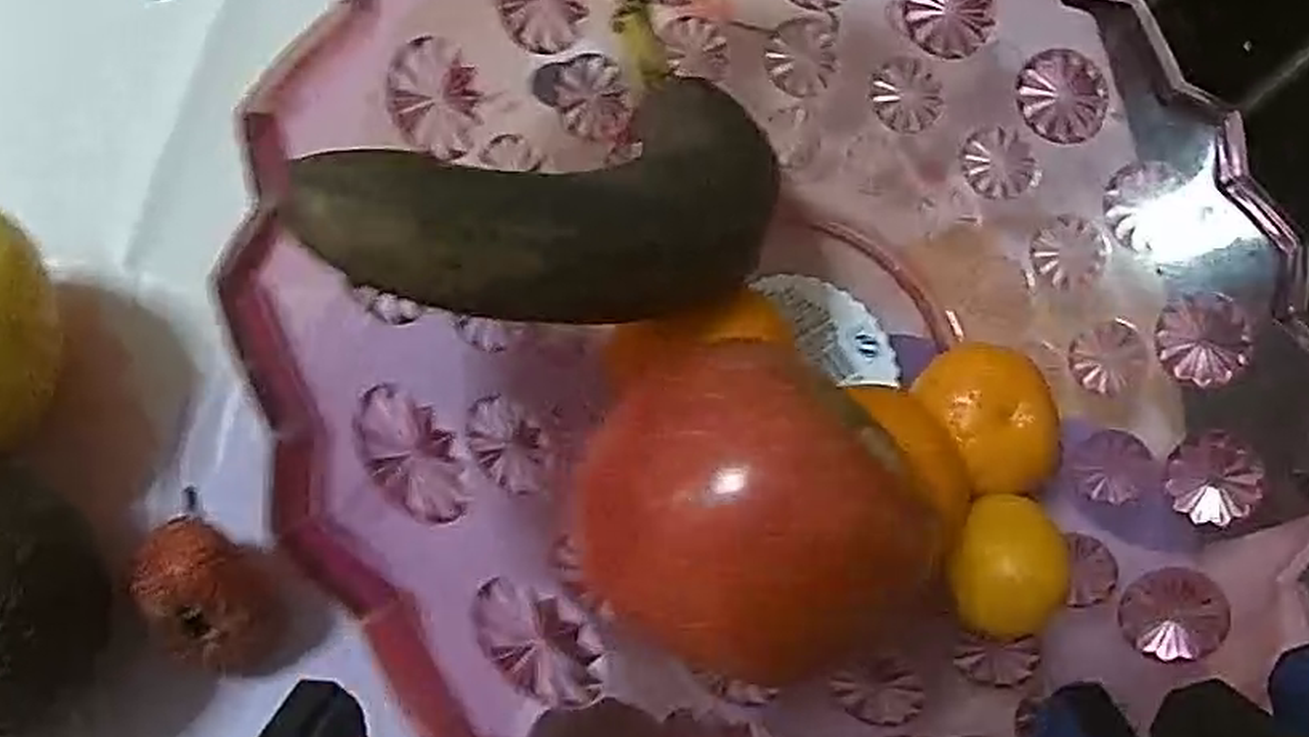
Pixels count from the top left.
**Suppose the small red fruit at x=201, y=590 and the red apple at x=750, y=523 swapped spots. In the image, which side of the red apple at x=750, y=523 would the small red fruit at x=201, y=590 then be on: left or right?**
right

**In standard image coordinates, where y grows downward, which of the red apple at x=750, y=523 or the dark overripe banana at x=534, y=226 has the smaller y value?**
the dark overripe banana

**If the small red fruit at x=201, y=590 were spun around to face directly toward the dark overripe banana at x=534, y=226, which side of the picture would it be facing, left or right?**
right

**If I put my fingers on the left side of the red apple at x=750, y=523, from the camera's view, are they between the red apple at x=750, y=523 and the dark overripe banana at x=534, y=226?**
yes

